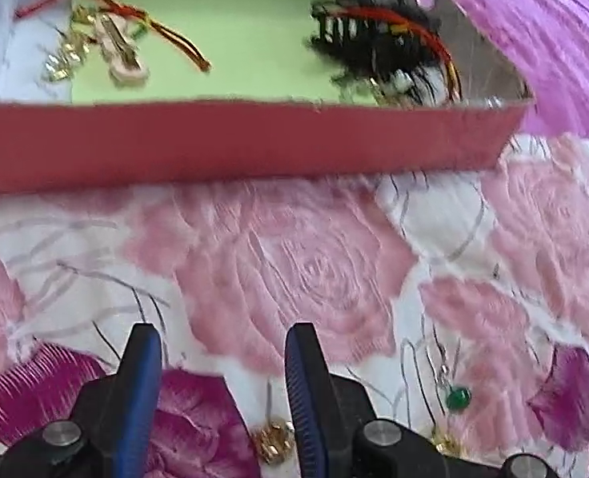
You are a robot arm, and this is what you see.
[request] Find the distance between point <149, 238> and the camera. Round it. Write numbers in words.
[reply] seven inches
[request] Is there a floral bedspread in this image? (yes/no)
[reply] yes
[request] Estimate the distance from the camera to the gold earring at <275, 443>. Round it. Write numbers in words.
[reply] six inches
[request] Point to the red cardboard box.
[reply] <227, 143>
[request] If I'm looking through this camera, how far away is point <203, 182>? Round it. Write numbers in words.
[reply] eight inches
